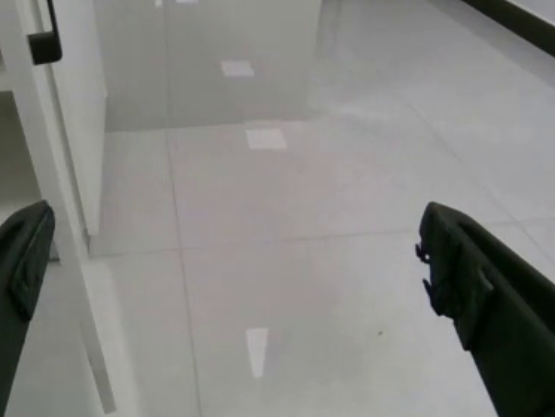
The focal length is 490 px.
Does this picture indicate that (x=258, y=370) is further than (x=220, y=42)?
No

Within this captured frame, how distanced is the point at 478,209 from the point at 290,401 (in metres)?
0.58

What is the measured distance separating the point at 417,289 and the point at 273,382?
0.31 meters

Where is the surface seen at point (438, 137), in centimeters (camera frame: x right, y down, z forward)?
(36.3, -16.1, 119.2)

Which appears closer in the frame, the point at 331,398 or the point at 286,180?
the point at 331,398

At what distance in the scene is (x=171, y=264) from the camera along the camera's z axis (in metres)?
0.84

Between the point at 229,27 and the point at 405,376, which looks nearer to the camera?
the point at 405,376

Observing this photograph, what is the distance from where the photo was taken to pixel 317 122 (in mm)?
1186

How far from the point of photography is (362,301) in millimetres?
840

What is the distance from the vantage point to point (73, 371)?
67.8cm

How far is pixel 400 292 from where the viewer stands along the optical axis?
2.824 feet

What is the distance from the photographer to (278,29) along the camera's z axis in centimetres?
123.6

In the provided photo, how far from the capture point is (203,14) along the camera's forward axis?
1158 millimetres

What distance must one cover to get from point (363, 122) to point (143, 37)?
0.56m

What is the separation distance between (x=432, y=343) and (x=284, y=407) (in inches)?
10.36

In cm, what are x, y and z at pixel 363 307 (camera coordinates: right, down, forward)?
(14.0, 16.6, 83.2)

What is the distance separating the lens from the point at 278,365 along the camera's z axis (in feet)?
2.42

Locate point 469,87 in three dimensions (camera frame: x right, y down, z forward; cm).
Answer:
(48.9, -31.3, 135.5)

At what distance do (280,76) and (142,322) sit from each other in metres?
0.81

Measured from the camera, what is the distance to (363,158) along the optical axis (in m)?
1.11

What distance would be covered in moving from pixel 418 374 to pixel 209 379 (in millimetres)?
315
